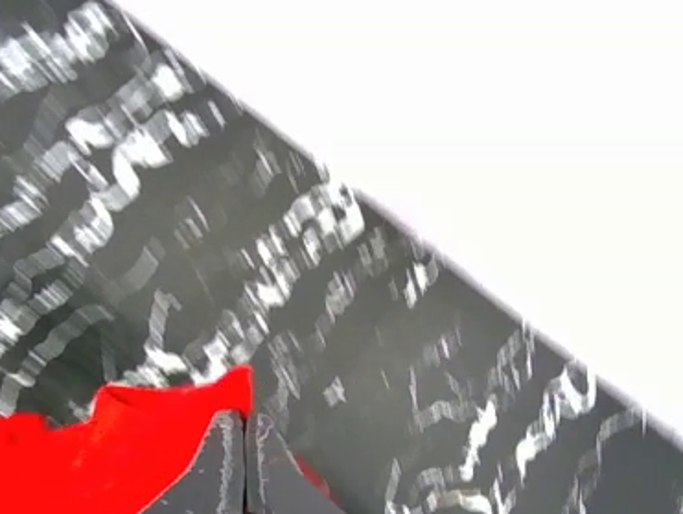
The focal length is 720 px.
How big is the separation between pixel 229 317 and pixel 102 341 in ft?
0.29

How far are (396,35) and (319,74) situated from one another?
0.261 ft

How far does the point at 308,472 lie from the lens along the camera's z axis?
1.512 ft

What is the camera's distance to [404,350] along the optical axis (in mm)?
510

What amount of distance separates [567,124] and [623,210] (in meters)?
0.06

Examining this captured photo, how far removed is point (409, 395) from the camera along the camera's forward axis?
0.50 meters

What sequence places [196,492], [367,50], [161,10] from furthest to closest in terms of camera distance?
[161,10]
[367,50]
[196,492]

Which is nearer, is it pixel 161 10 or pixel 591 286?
pixel 591 286

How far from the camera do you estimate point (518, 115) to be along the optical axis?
0.40 metres

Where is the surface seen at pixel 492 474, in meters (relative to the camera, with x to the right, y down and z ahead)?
(0.101, 0.146, 0.486)

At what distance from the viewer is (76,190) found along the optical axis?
0.51 meters

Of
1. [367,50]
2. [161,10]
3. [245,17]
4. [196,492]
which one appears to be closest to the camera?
[196,492]

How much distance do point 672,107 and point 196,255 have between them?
0.30m

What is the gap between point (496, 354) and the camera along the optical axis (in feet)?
1.72

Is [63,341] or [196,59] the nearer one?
[63,341]

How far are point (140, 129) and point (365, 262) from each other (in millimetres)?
195

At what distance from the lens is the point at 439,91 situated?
1.399 feet

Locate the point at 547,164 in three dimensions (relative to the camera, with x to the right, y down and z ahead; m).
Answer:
(0.111, -0.049, 0.417)

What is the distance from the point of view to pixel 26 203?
0.50 metres

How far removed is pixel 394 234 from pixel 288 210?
0.264 ft

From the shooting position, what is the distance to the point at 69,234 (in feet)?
1.62

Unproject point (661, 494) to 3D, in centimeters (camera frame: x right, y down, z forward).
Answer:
(21.8, 16.3, 50.5)

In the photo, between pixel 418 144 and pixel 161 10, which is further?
pixel 161 10
